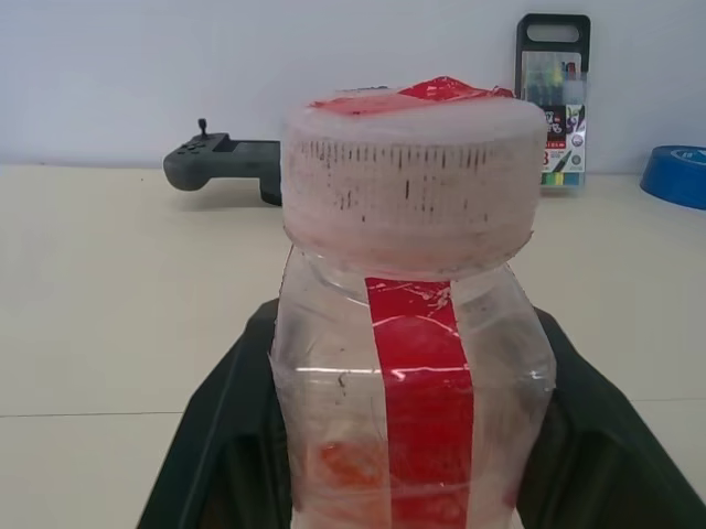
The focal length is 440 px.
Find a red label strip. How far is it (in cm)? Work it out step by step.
Position in the image: (418, 408)
Endpoints: (387, 406), (472, 397)
Apparent size = sqrt((472 - 387)^2 + (406 - 397)^2) = 85 px
True size ≈ 1.1 cm
Depth = focal length * true size / apparent size = 440 * 1.1 / 85 = 5.7 cm
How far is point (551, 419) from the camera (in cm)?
6.3
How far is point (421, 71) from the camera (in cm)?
49.3
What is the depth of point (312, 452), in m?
0.06
